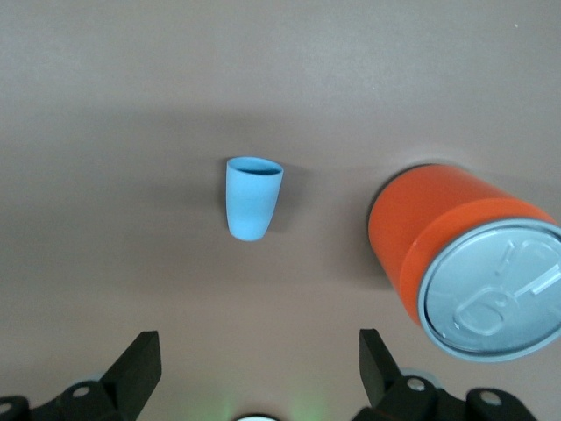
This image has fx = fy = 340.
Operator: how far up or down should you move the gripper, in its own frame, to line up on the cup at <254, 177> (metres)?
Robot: It's 0.072m up in the gripper's frame.
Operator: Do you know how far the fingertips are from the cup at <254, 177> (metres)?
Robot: I'd put it at 0.287m.
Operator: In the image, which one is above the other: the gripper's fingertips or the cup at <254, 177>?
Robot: The cup at <254, 177> appears above the gripper's fingertips in the image.
